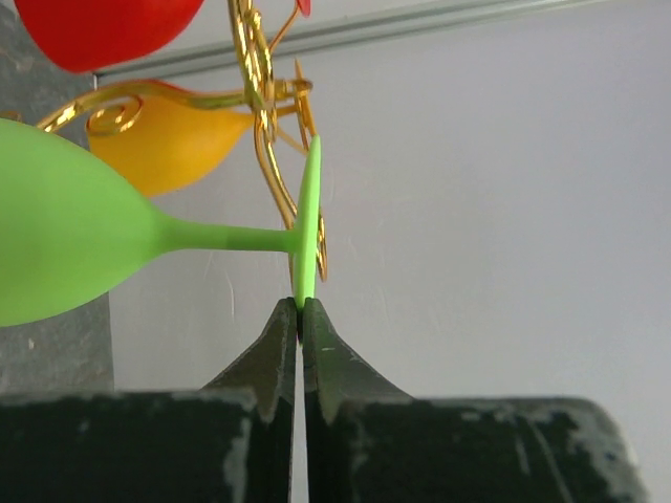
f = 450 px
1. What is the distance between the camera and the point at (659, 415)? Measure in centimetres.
57.7
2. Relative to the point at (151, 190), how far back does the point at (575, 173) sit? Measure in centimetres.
27.0
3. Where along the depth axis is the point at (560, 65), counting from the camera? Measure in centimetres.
64.3
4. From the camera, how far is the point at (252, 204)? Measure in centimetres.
65.3
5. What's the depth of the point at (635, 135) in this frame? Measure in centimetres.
62.3
